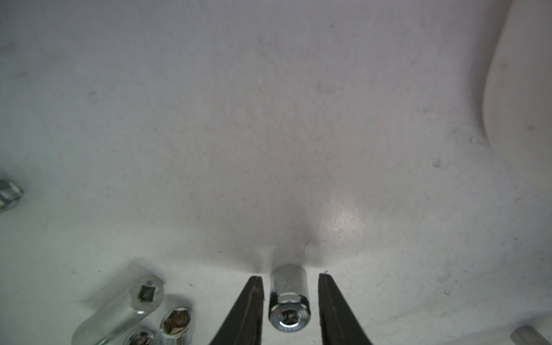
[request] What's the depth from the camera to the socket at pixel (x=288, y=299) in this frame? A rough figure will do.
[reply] Approximately 0.09 meters.
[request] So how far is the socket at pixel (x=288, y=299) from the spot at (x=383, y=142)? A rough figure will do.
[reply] About 0.08 meters.
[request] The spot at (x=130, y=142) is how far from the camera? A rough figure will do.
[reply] The depth is 0.08 meters.
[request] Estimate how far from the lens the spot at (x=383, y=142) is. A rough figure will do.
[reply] The depth is 0.08 meters.
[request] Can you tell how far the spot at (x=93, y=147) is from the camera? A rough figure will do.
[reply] 0.08 meters, roughly.
